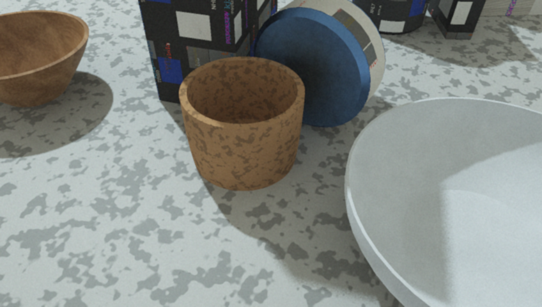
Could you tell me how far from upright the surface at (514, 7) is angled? about 0 degrees
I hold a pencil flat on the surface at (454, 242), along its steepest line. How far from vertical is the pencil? about 90 degrees
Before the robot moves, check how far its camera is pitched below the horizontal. about 44 degrees
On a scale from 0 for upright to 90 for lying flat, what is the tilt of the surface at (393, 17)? about 0 degrees
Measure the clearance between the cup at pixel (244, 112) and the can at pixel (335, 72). about 0.8 centimeters
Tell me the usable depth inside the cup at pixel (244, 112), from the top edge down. about 4.6 centimeters
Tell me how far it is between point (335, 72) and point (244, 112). about 7.2 centimeters
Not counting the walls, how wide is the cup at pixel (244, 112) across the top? about 6.4 centimeters
